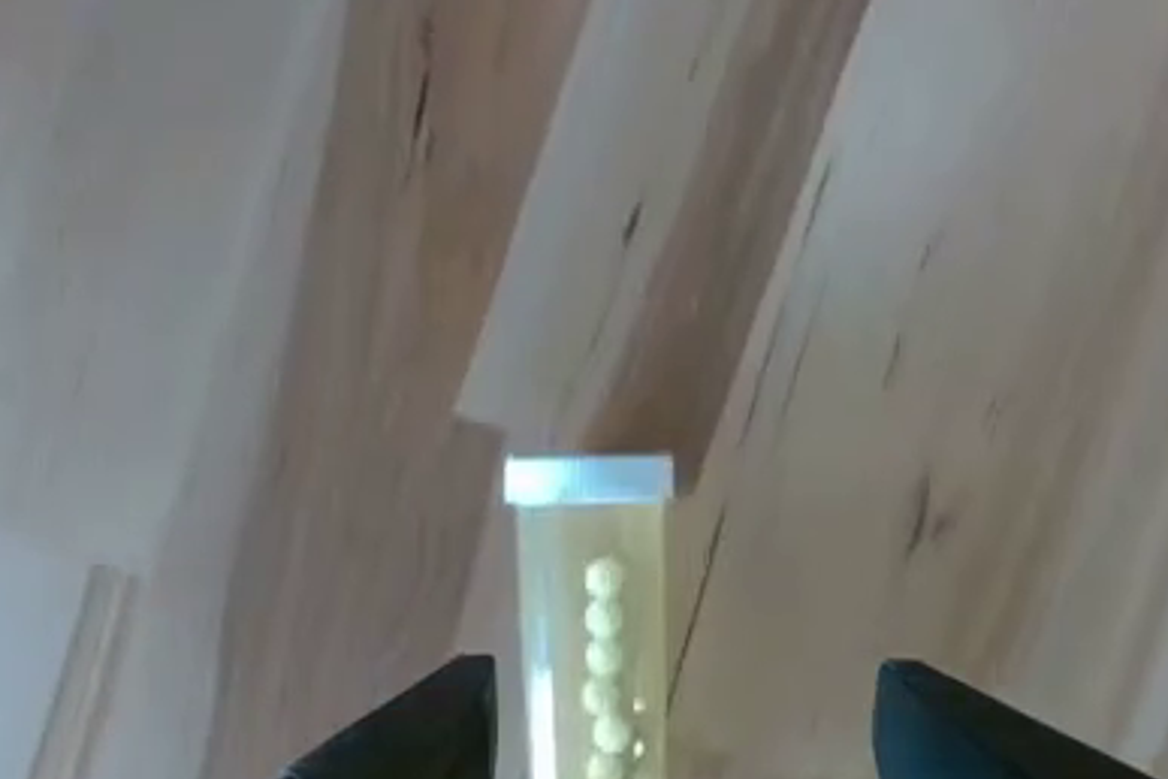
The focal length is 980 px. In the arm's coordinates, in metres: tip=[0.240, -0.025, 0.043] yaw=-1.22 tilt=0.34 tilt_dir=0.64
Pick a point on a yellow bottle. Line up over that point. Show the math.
Yellow bottle: pixel (596, 662)
Going straight down, the gripper lands at: (710, 643)
Gap right in the image ≈ -0.019 m
Gap up in the image ≈ -0.004 m
Image right, in the arm's axes = (cos(yaw), sin(yaw)) = (cos(-1.22), sin(-1.22)) = (0.344, -0.939)
Image up, in the arm's axes = (-sin(yaw), cos(yaw)) = (0.939, 0.344)
Move = gap right × image right + gap up × image up = -0.019 × (0.344, -0.939) + (-0.004) × (0.939, 0.344) = (-0.010, 0.016) m
Goal = tip + move = (0.240, -0.025) + (-0.010, 0.016) = (0.230, -0.009) m
Distance to move = √((-0.010)² + 0.016²) = 0.019 m
Lined up to begin with (within 0.02 m)? 0.019 < 0.02, so yes
